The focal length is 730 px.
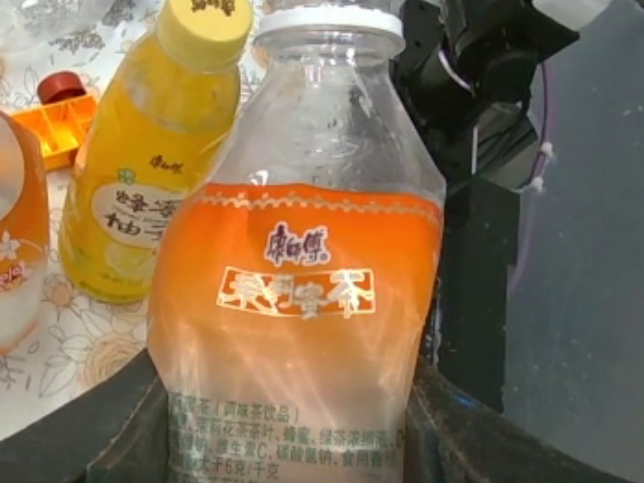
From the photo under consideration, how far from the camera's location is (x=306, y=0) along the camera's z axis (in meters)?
0.14

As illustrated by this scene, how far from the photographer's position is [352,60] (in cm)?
14.2

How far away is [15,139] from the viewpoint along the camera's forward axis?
0.877 feet

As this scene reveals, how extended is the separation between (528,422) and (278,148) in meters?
0.42

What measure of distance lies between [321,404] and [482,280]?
17.24 inches

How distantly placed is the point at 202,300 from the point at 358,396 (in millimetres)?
27

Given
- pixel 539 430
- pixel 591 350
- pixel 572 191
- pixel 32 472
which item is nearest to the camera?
pixel 32 472

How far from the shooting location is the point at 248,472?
10.0 centimetres

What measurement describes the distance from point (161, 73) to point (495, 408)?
1.095ft

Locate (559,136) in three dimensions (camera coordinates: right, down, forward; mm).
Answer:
(200, -89, 621)

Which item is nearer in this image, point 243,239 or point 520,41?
point 243,239

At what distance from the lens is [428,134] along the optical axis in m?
0.55

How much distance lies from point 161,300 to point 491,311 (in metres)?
0.43

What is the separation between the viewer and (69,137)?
42.5 cm

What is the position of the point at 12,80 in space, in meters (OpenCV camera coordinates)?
(-0.192, -0.100, 0.441)

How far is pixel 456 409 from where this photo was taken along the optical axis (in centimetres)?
9.7

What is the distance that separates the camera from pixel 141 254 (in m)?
0.35

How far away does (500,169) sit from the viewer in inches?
22.69

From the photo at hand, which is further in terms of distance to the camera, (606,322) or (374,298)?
(606,322)

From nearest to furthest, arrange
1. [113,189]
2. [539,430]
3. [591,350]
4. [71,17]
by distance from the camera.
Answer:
[113,189]
[71,17]
[539,430]
[591,350]

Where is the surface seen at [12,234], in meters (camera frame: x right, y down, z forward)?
(-0.113, -0.003, 0.260)

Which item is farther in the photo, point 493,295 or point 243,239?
point 493,295

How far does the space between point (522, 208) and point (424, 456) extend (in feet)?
1.67
